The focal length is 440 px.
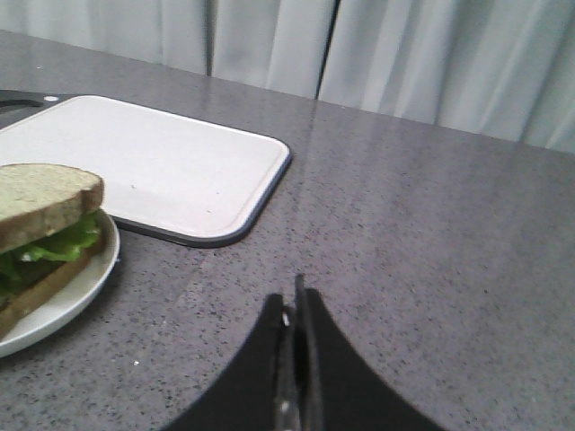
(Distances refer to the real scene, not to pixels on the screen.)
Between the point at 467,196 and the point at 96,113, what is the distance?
46.8cm

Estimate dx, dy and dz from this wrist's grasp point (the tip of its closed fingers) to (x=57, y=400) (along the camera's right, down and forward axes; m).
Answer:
(-0.129, 0.077, 0.131)

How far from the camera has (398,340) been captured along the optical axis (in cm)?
32.0

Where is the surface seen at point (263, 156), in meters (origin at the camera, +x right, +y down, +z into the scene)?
(-0.025, -0.058, 0.527)

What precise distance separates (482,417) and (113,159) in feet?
1.329

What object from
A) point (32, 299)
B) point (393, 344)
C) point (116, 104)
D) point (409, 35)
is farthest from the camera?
point (409, 35)

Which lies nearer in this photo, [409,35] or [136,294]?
[136,294]

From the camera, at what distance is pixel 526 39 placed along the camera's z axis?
63.4 cm

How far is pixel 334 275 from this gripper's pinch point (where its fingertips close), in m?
0.259

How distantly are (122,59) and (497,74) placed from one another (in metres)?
0.615

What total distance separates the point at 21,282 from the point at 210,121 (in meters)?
0.368

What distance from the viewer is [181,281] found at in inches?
13.38

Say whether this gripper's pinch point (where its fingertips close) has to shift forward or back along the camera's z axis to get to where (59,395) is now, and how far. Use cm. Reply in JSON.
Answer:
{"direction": "forward", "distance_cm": 13.4}

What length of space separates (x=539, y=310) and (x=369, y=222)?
0.163m

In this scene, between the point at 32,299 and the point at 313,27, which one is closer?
the point at 32,299

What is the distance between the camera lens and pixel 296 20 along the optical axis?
696 millimetres

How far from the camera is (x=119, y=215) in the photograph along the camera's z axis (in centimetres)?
38.9

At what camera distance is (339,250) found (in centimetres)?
40.2

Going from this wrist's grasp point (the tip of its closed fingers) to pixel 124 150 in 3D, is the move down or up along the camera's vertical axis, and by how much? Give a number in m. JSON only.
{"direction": "up", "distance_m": 0.093}

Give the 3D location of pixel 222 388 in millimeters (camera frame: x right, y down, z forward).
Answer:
(-10, 30, 72)

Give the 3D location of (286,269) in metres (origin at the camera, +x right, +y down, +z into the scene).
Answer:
(0.001, 0.054, 0.368)

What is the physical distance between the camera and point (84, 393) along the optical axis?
25.4 centimetres

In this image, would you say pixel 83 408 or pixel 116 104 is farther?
pixel 116 104

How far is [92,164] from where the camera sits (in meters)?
0.459

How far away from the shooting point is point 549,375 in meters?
0.312

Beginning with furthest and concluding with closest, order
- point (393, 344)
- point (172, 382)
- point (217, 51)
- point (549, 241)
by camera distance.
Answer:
point (217, 51) > point (549, 241) > point (393, 344) > point (172, 382)

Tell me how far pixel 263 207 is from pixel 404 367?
20.5 cm
